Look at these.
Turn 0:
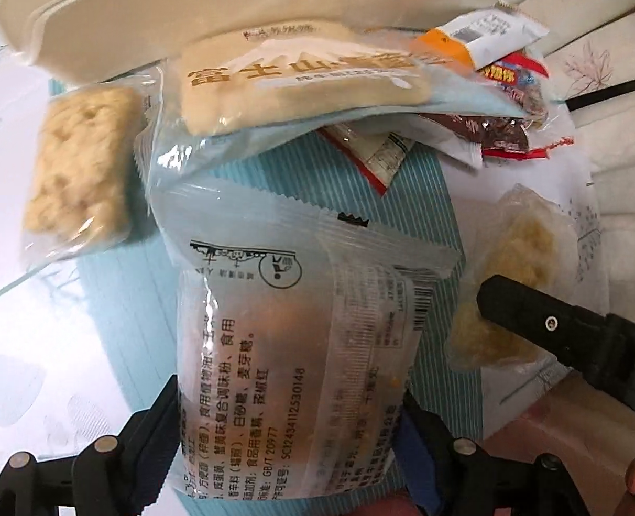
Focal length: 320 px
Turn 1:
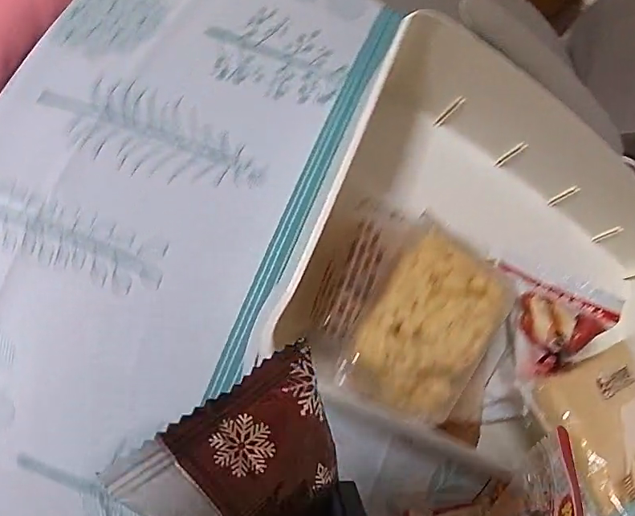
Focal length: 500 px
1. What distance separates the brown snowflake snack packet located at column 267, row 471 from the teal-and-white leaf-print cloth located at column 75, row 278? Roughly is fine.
214 mm.
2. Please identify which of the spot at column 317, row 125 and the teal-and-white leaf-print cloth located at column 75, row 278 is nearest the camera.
The teal-and-white leaf-print cloth located at column 75, row 278.
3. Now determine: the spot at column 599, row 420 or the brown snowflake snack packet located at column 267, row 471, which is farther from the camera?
The spot at column 599, row 420.
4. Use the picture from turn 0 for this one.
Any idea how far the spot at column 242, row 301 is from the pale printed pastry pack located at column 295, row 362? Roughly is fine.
23 mm.
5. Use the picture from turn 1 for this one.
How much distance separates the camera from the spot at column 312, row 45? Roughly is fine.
359 mm.
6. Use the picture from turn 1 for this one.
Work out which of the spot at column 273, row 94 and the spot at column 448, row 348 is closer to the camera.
The spot at column 448, row 348.
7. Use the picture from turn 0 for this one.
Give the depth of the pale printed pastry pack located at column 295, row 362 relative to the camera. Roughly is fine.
87 mm.
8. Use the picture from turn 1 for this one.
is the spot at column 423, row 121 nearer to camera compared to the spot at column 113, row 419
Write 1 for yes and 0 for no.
0
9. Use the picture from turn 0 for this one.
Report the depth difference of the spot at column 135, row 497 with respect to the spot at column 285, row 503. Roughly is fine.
-110 mm.
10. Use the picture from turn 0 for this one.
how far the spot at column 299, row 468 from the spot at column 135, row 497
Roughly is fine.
53 mm.
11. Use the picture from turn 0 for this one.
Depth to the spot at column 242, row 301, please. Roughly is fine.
82 mm.
